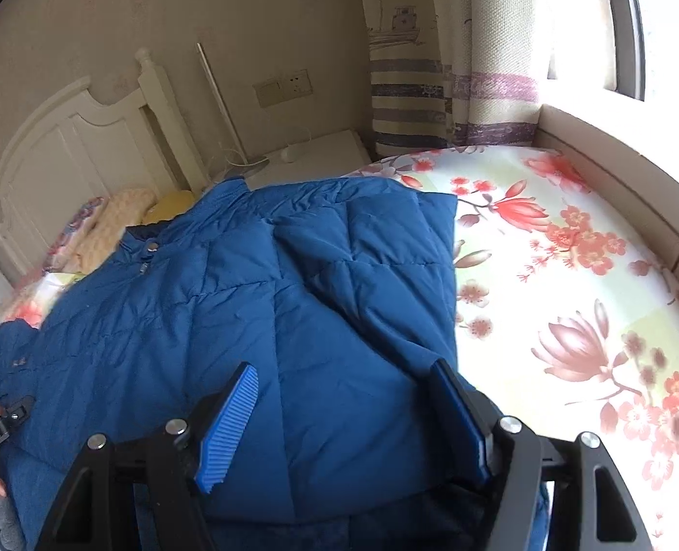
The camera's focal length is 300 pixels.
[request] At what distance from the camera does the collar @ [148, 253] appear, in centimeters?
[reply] 26
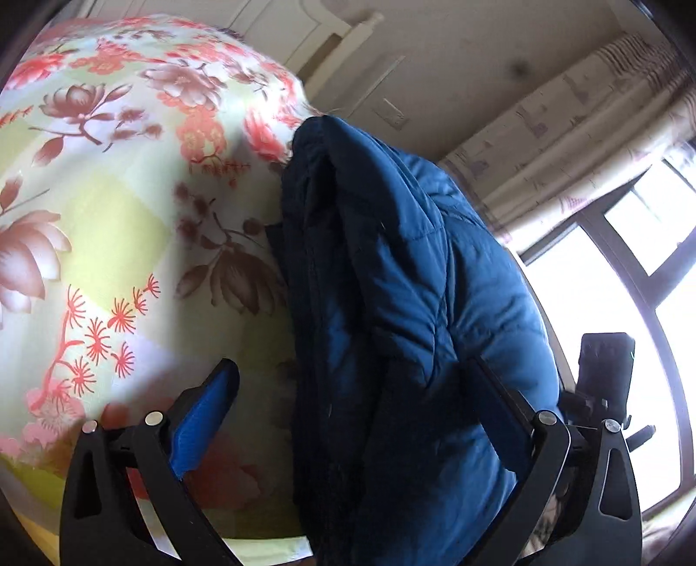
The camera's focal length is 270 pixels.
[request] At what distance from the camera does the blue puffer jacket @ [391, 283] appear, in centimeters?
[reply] 10
